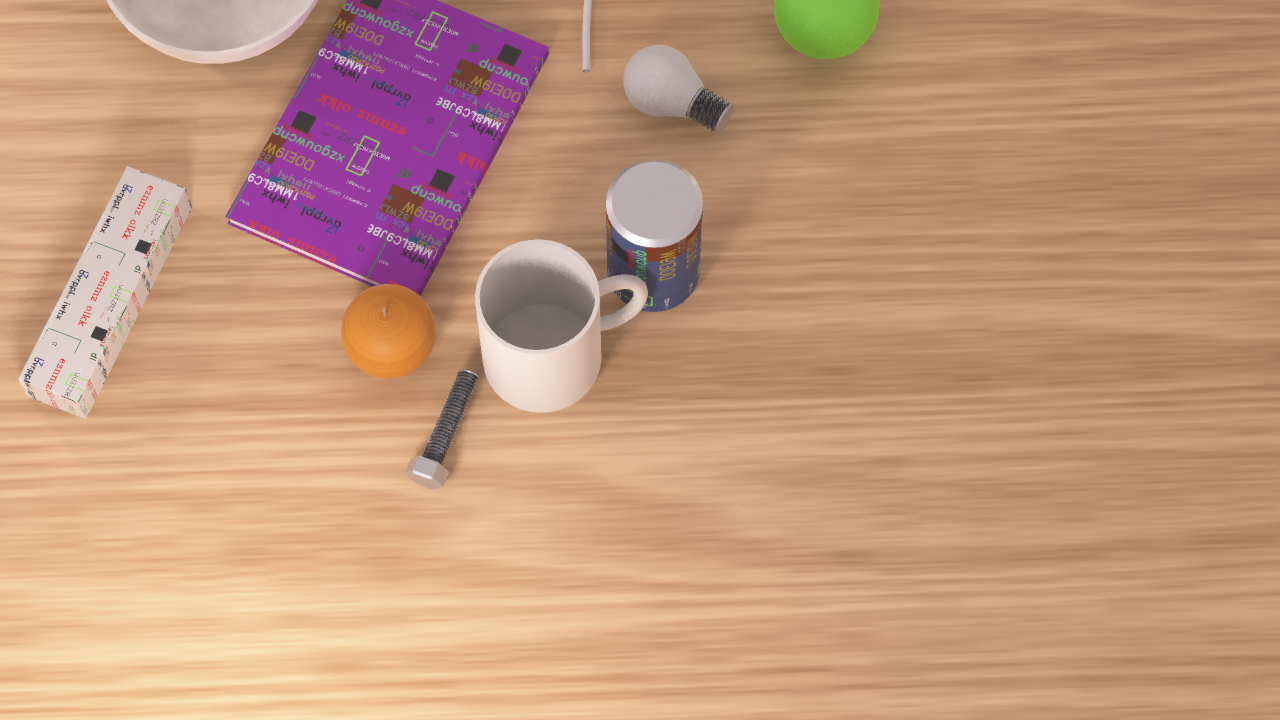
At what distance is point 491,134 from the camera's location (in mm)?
2196

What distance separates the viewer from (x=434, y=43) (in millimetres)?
2223

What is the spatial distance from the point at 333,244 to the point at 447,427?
16.5cm

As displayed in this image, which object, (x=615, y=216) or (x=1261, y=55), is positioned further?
(x=1261, y=55)

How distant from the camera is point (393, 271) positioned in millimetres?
2155

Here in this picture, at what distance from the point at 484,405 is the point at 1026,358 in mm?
384

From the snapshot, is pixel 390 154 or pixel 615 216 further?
pixel 390 154

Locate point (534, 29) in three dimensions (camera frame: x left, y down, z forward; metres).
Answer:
(0.078, -0.244, 2.242)

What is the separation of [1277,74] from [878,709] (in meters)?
0.570

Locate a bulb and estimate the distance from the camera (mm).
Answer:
(673,88), 2175 mm

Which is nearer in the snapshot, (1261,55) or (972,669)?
(972,669)

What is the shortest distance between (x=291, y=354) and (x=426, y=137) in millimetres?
188

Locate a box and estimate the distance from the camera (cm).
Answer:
(105, 292), 212.5 cm

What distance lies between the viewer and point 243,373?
2.141m

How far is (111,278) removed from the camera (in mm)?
2129

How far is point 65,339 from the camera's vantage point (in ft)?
6.929

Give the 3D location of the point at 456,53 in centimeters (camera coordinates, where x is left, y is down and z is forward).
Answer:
(13.4, -22.4, 222.0)

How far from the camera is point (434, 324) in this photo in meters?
2.116

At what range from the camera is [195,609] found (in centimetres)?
207.6
